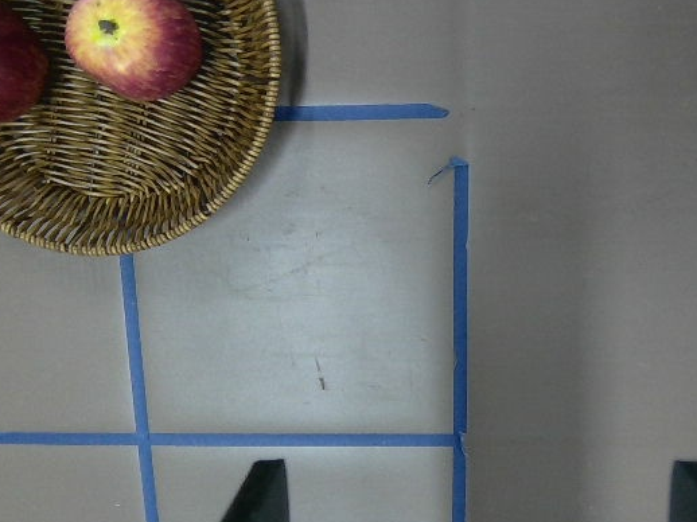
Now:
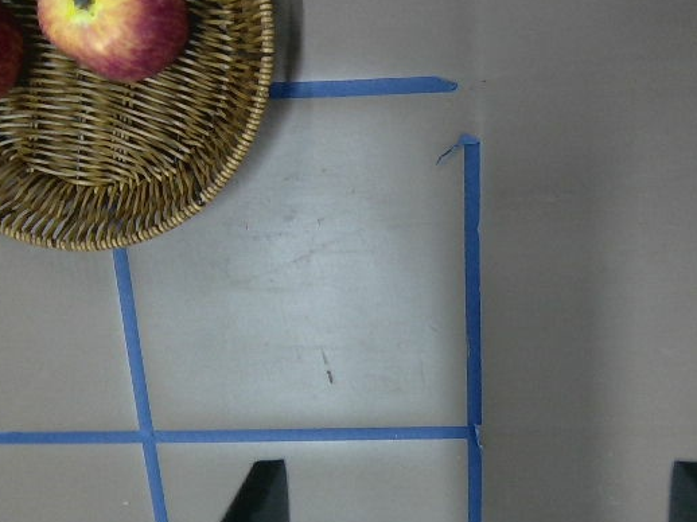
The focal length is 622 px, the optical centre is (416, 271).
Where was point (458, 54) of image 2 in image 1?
[449, 83]
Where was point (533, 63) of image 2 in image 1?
[518, 93]
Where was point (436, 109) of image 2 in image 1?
[428, 133]
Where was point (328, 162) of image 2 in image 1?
[327, 179]
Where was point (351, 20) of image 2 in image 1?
[352, 51]
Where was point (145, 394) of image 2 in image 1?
[145, 398]
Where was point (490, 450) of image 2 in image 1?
[474, 458]
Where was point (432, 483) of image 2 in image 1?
[418, 490]
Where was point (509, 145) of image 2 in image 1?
[495, 168]
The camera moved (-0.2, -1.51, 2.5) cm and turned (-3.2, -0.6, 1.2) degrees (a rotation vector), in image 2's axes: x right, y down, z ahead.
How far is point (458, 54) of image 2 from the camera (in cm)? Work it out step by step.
Same point in image 1: (449, 83)
Lens distortion: small
Without the rotation = (449, 83) rotated by (3.2, 0.6, -1.2) degrees = (452, 44)
Shift in y = 44 - 54 = -10 px
Pixels from centre = 44 - 271 = -227 px
Depth = (focal length * move down - pixels from centre * move ahead) / shift = (622 * (-1.51) - (-227) * 2.5) / (-10) = (-939.22 - (-567.5)) / (-10) = -371.72 / (-10) = 37.2 cm
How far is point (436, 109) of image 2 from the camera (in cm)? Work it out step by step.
Same point in image 1: (428, 133)
Lens distortion: small
Without the rotation = (428, 133) rotated by (3.2, 0.6, -1.2) degrees = (431, 96)
Shift in y = 96 - 109 = -13 px
Pixels from centre = 96 - 271 = -175 px
Depth = (focal length * move down - pixels from centre * move ahead) / shift = (622 * (-1.51) - (-175) * 2.5) / (-13) = (-939.22 - (-437.5)) / (-13) = -501.72 / (-13) = 38.6 cm
